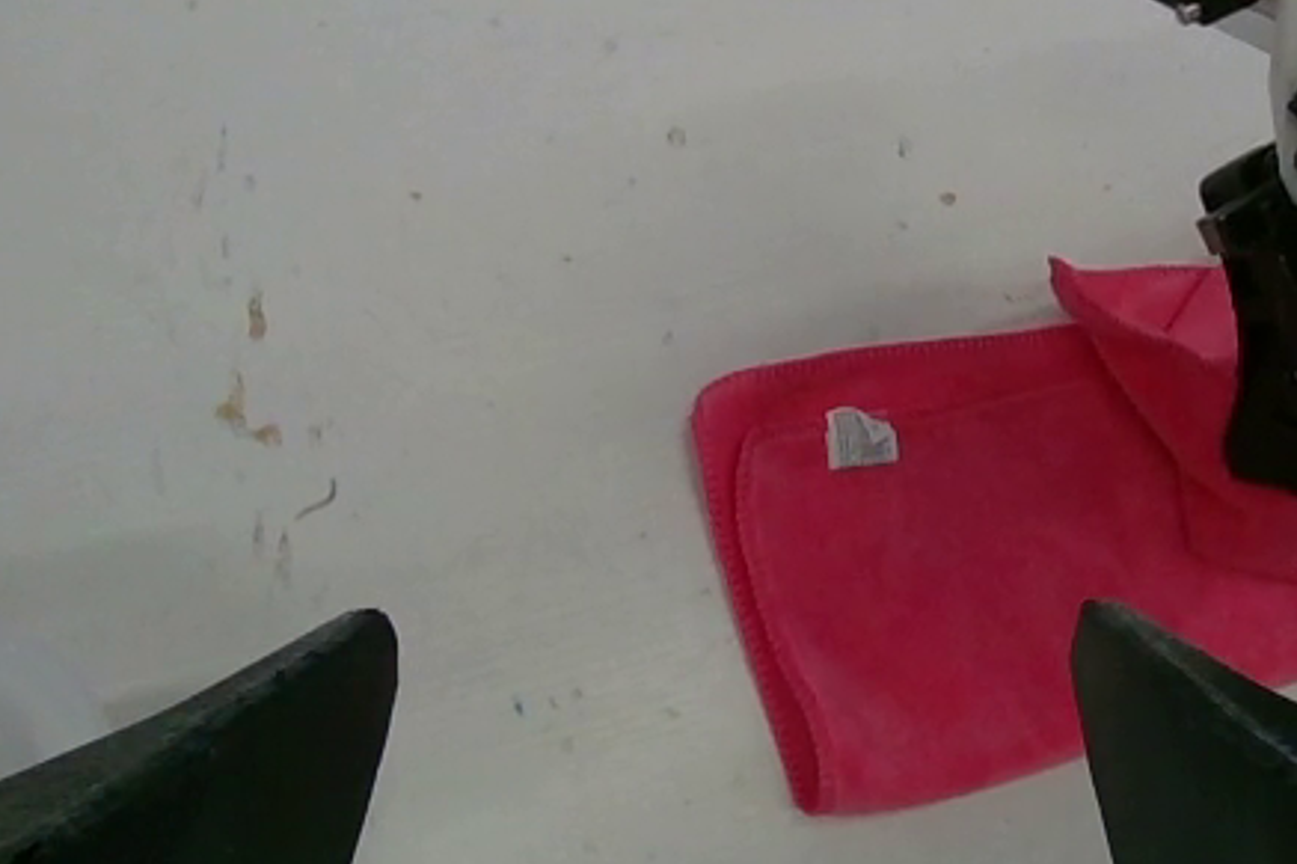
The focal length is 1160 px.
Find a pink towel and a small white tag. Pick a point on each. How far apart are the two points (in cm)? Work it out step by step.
Pink towel: pixel (915, 544), depth ≈ 39.6 cm
Small white tag: pixel (862, 440), depth ≈ 40.7 cm
Gap in the image plane ≈ 3.9 cm
Depth gap = 40.7 - 39.6 = 1.1 cm
Distance = √(gap in the image plane² + depth gap²) = √(3.9² + 1.1²) = 4.1 cm
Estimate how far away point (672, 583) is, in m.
0.38
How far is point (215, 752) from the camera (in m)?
0.10
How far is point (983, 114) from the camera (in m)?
0.47
